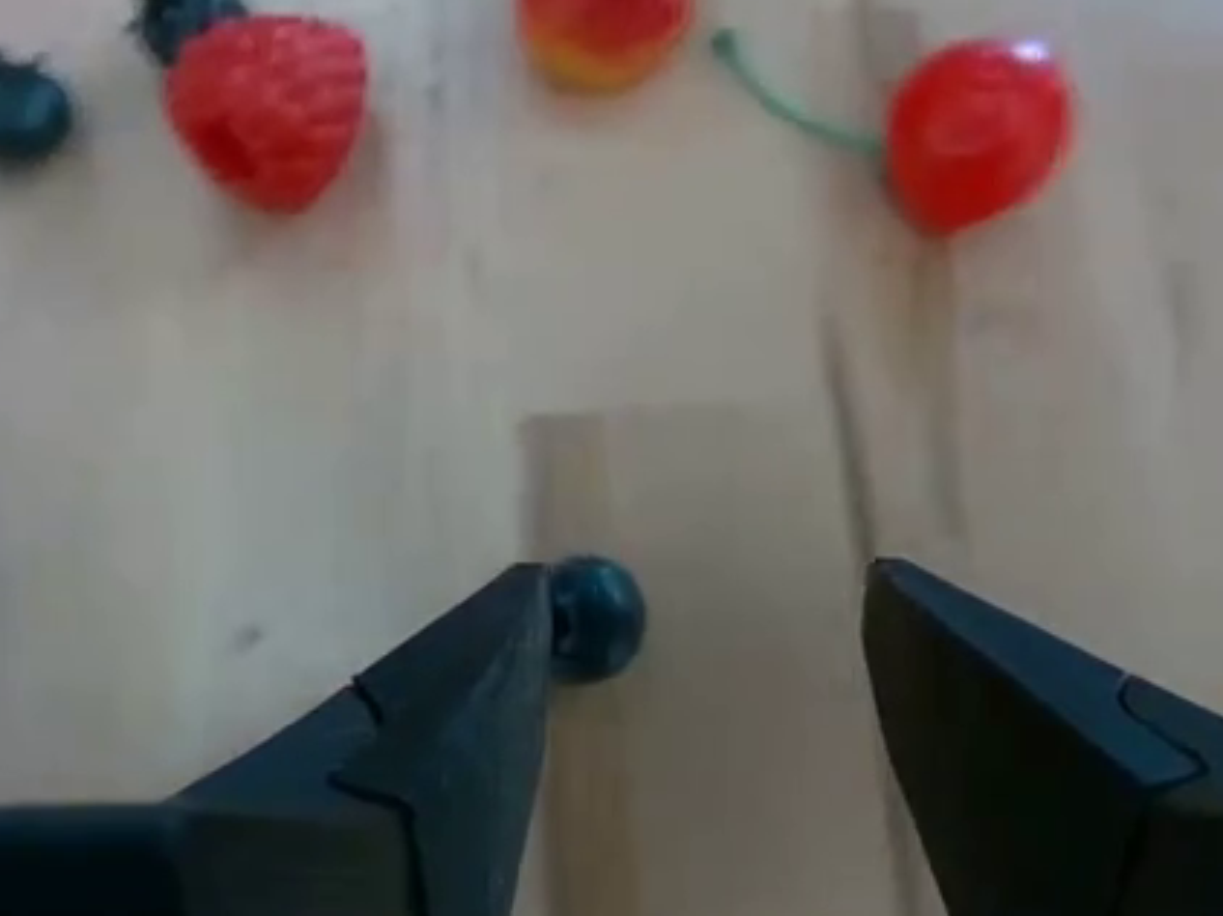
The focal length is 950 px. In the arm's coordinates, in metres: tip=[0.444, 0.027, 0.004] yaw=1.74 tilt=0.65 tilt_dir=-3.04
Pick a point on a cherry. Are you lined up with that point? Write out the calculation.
Cherry: at (978, 134)
Going straight down, the gripper lands at: (714, 628)
Offset right in the picture ≈ 0.034 m
Offset up in the picture ≈ 0.063 m
Picture right, in the arm's axes = (cos(yaw), sin(yaw)) = (cos(1.74), sin(1.74)) = (-0.168, 0.986)
Picture up, in the arm's axes = (-sin(yaw), cos(yaw)) = (-0.986, -0.168)
Move = offset right × picture right + offset up × picture up = 0.034 × (-0.168, 0.986) + 0.063 × (-0.986, -0.168) = (-0.068, 0.023) m
Goal = tip + move = (0.444, 0.027) + (-0.068, 0.023) = (0.376, 0.050) m
Distance to move = √((-0.068)² + 0.023²) = 0.072 m
Lined up (within 0.02 m)? 0.072 ≥ 0.02, so no
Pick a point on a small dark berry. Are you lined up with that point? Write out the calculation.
Small dark berry: at (595, 618)
Going straight down, the gripper lands at: (714, 628)
Offset right in the picture ≈ -0.015 m
Offset up in the picture ≈ 0.001 m
Picture right, in the arm's axes = (cos(yaw), sin(yaw)) = (cos(1.74), sin(1.74)) = (-0.168, 0.986)
Picture up, in the arm's axes = (-sin(yaw), cos(yaw)) = (-0.986, -0.168)
Move = offset right × picture right + offset up × picture up = -0.015 × (-0.168, 0.986) + 0.001 × (-0.986, -0.168) = (0.002, -0.015) m
Goal = tip + move = (0.444, 0.027) + (0.002, -0.015) = (0.446, 0.012) m
Distance to move = √(0.002² + (-0.015)²) = 0.015 m
Lined up (within 0.02 m)? 0.015 < 0.02, so yes
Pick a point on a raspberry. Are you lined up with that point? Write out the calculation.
Raspberry: at (268, 105)
Going straight down, the gripper lands at: (714, 628)
Offset right in the picture ≈ -0.056 m
Offset up in the picture ≈ 0.059 m
Picture right, in the arm's axes = (cos(yaw), sin(yaw)) = (cos(1.74), sin(1.74)) = (-0.168, 0.986)
Picture up, in the arm's axes = (-sin(yaw), cos(yaw)) = (-0.986, -0.168)
Move = offset right × picture right + offset up × picture up = -0.056 × (-0.168, 0.986) + 0.059 × (-0.986, -0.168) = (-0.049, -0.065) m
Goal = tip + move = (0.444, 0.027) + (-0.049, -0.065) = (0.395, -0.038) m
Distance to move = √((-0.049)² + (-0.065)²) = 0.081 m
Lined up (within 0.02 m)? 0.081 ≥ 0.02, so no
